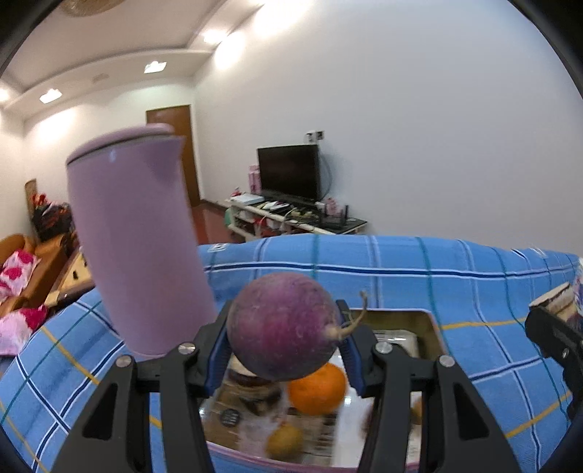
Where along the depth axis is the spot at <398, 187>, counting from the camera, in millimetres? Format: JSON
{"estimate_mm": 1250}
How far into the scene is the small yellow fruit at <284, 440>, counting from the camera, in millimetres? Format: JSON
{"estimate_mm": 109}
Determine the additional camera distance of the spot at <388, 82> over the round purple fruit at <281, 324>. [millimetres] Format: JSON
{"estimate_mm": 915}
